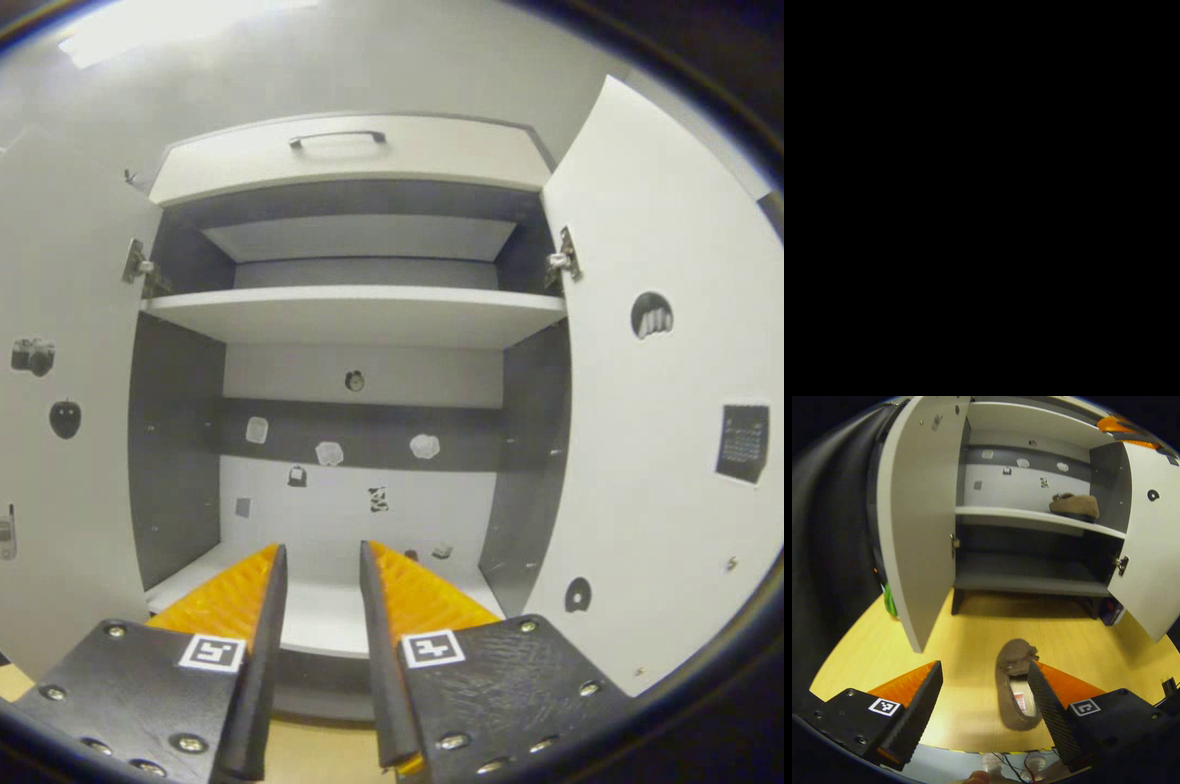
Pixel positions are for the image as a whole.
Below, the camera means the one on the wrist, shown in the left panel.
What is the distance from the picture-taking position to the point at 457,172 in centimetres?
30.5

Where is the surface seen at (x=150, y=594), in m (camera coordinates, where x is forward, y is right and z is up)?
(0.314, -0.309, -0.318)

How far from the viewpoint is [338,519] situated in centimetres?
58.1

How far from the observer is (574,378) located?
0.308m

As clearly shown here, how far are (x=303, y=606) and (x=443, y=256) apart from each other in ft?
2.169

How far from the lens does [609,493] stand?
0.768ft

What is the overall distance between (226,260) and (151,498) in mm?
464

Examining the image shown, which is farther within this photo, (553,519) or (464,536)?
(464,536)

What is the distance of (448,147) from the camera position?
31.0 centimetres

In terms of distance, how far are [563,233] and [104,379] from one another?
0.499 meters

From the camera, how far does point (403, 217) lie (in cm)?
41.6

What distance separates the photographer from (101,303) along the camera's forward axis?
0.250 metres

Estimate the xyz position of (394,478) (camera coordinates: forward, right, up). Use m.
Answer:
(0.591, 0.008, -0.169)

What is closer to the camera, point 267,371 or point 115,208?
point 115,208

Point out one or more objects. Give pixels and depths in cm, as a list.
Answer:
- cabinet (360, 316): 40.0 cm

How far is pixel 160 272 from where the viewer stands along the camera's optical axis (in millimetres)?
349

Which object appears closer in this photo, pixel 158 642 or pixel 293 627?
pixel 158 642

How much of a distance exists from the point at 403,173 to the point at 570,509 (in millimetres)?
412
